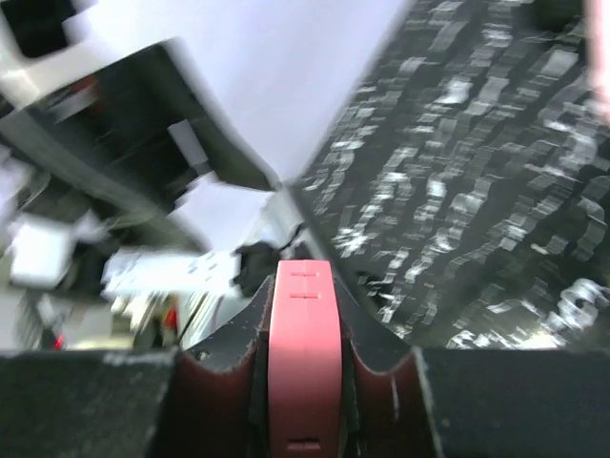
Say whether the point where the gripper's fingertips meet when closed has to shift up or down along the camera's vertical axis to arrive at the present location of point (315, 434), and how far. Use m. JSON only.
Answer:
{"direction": "down", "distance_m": 0.025}

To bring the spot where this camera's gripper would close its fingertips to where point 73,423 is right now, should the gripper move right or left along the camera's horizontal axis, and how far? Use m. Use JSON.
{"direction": "left", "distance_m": 0.020}

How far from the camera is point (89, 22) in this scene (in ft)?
1.87

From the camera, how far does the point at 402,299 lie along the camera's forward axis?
0.49m

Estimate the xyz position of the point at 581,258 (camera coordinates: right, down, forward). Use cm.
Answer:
(25.3, 2.3, 34.2)

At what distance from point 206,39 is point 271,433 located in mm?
689

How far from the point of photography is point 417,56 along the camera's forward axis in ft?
1.99

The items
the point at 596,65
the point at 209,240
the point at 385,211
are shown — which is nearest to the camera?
the point at 596,65

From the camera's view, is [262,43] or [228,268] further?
[262,43]

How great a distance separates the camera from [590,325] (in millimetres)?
322

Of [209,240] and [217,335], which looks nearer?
[217,335]

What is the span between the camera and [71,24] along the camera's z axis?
0.22 m

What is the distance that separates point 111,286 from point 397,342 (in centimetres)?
55.4

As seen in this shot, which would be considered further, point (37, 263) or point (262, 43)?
point (262, 43)

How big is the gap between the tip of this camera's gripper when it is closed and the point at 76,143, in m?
0.15

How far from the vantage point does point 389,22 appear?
2.291 feet

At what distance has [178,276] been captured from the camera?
1.811 feet

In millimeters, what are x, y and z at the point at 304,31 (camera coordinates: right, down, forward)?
(-8, -364, 671)

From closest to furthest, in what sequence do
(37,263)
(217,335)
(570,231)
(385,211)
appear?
1. (217,335)
2. (570,231)
3. (37,263)
4. (385,211)

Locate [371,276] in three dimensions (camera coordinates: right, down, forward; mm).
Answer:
(93, 64, 555)

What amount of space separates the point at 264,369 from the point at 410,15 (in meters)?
0.73

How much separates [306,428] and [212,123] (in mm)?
205

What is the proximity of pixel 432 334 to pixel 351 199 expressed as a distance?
278 mm

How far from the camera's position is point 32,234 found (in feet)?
1.35

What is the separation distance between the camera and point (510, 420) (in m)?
0.03

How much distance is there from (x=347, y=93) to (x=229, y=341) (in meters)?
0.74

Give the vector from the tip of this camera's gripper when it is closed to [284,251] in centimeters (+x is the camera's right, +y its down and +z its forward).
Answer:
(-4.7, 1.8, 60.9)
